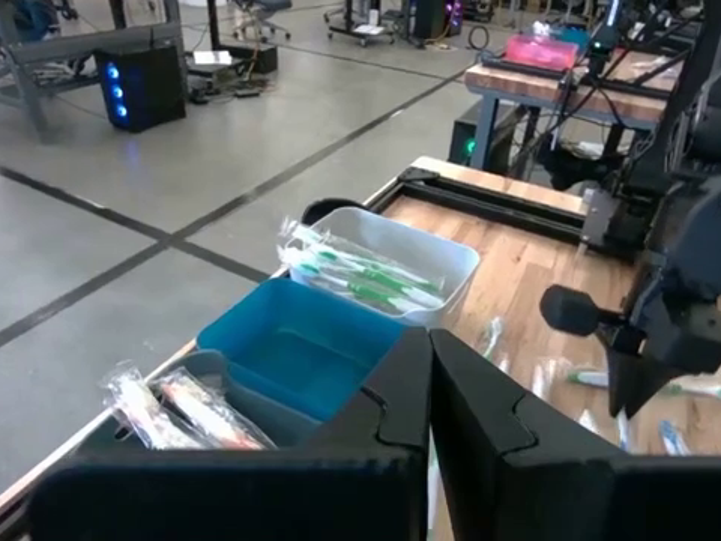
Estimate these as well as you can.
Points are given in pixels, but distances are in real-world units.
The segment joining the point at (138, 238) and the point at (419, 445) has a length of 2.4 metres.
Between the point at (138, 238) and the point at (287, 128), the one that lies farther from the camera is the point at (287, 128).
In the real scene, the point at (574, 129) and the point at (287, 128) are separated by 1.9 metres, point to point.
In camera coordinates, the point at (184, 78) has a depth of 3.4 metres.
